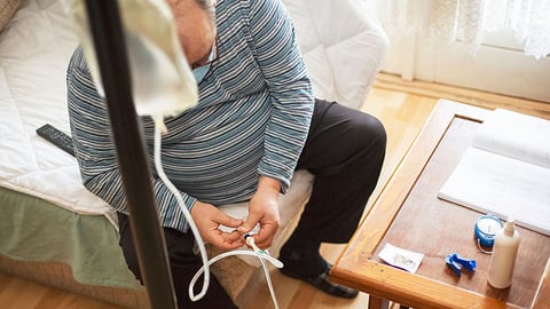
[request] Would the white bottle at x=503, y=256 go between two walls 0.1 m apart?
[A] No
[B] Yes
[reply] B
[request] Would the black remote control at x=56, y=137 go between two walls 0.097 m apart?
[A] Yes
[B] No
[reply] A
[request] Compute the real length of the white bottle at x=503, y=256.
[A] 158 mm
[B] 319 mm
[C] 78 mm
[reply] A
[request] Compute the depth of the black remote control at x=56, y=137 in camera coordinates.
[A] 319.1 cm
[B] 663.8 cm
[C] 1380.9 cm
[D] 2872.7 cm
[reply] A
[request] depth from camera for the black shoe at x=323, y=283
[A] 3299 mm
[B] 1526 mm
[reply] A
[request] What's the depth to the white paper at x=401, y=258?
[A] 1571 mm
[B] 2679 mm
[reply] B
